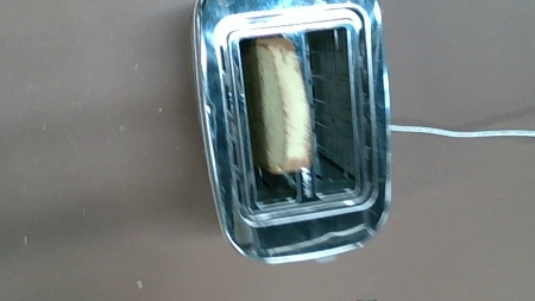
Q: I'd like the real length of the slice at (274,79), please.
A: approximately 10.3 cm
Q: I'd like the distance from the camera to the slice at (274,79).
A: approximately 33.5 cm
